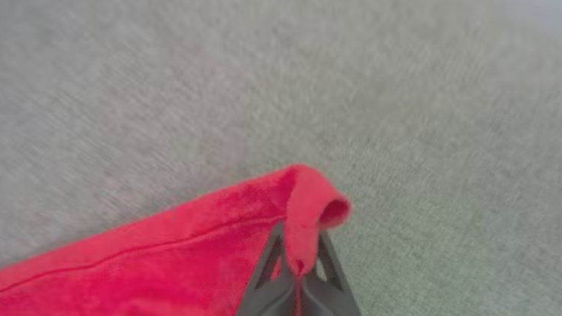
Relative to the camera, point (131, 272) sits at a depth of 5.9 inches.
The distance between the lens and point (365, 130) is 6.9 inches.
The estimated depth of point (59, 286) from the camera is 5.9 inches.
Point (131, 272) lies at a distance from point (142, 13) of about 4.7 inches.
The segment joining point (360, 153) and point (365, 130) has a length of 0.5 inches.
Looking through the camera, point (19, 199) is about 6.4 inches away.
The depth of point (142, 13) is 7.2 inches.
